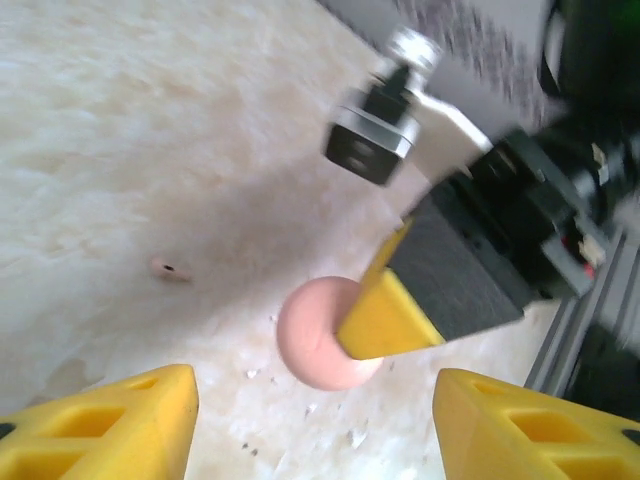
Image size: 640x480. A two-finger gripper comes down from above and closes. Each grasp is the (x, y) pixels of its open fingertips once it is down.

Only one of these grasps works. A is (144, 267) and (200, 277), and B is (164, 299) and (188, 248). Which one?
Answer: B

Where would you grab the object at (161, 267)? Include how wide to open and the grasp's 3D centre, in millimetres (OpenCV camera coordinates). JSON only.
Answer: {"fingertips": [[163, 288], [181, 257]], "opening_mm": 32, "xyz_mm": [-117, 24, 327]}

